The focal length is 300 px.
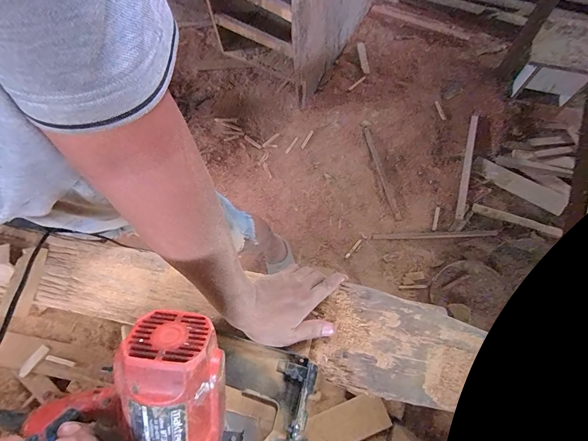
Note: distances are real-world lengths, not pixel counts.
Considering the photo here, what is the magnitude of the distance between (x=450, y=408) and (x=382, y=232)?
35.96 inches

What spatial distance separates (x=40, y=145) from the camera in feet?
0.752

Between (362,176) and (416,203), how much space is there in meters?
0.264

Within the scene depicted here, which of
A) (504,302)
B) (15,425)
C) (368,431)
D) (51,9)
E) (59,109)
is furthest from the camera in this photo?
(504,302)

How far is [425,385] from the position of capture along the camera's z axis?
413mm

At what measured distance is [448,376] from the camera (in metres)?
0.417

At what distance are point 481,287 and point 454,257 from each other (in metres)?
0.143

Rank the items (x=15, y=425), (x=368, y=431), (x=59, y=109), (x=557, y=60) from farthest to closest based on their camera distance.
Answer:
(x=557, y=60) > (x=368, y=431) > (x=15, y=425) > (x=59, y=109)

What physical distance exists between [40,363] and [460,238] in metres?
1.675

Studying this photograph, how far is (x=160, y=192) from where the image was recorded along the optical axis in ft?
0.799

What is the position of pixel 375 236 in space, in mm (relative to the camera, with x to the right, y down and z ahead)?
(343, 65, 1273)

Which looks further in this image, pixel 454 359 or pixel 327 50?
pixel 327 50

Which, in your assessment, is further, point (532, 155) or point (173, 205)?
point (532, 155)

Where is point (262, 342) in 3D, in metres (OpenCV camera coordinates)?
(-0.042, 0.166, 0.410)

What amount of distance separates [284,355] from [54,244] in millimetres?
431

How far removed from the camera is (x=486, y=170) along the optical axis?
135.9 centimetres

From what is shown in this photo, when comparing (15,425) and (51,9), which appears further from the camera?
(15,425)

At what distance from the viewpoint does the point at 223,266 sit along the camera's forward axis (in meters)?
0.334

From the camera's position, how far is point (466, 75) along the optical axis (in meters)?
1.583

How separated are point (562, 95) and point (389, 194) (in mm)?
960

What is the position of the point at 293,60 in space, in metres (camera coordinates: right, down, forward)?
(-0.002, -0.705, 1.332)

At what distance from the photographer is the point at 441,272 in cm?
119.6

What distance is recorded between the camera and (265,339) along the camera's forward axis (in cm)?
40.3
